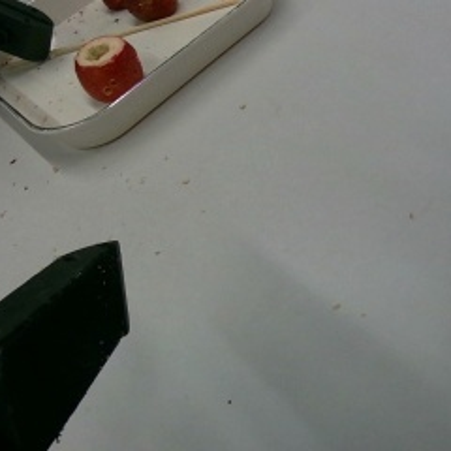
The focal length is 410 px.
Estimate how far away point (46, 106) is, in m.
0.213
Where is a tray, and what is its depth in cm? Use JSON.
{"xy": [38, 98], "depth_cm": 21.9}
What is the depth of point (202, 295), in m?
0.132
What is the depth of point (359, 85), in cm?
17.2
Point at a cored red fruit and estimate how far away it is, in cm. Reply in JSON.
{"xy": [109, 72], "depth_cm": 18.7}
